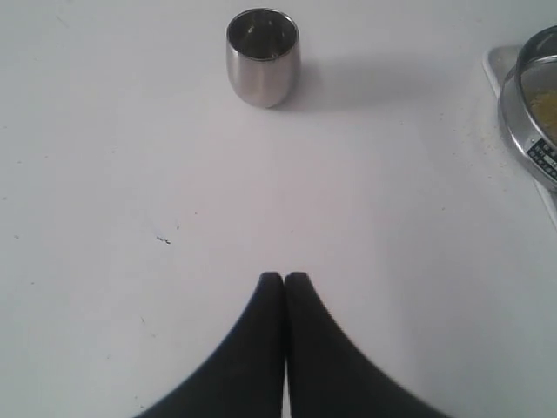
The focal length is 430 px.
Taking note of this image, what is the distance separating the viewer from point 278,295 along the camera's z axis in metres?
0.10

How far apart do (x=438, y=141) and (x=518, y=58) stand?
102 mm

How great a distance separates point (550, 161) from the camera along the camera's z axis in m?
0.38

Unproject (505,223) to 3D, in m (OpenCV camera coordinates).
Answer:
(0.208, 0.031, 0.395)

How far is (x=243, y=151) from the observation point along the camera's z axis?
42.6cm

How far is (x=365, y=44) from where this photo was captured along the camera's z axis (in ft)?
1.63

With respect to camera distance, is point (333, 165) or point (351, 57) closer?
point (333, 165)

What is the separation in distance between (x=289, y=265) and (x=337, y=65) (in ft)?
0.78

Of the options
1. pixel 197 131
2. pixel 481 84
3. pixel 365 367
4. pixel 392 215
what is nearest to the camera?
pixel 365 367

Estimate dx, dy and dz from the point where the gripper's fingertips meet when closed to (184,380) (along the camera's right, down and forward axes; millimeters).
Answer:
(-73, 113, 210)

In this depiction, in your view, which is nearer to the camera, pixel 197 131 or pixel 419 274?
pixel 419 274

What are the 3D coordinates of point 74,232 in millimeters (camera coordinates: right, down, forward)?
(-180, 37, 383)

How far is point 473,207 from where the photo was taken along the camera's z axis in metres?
0.40

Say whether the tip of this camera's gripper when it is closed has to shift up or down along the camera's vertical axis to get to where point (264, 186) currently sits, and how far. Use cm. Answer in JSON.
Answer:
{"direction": "up", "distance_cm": 3.5}

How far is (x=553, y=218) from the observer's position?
396 millimetres

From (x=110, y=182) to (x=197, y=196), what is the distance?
0.273 feet

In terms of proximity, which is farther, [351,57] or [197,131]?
[351,57]

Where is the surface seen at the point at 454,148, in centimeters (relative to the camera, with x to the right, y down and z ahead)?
(17.8, -4.2, 43.3)

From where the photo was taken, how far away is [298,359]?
78 millimetres

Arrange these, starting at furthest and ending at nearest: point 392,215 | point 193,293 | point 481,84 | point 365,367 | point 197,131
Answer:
point 481,84 > point 197,131 > point 392,215 > point 193,293 > point 365,367

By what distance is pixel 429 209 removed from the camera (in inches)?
15.76

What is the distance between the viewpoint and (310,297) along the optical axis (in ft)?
0.33

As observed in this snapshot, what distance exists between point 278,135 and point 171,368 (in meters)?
0.23

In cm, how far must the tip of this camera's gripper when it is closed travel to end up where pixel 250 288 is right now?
25.0

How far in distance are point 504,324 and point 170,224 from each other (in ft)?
0.97

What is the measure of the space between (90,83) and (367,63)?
304 millimetres

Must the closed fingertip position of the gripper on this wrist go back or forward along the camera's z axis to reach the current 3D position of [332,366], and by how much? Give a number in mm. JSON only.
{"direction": "back", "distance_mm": 47}
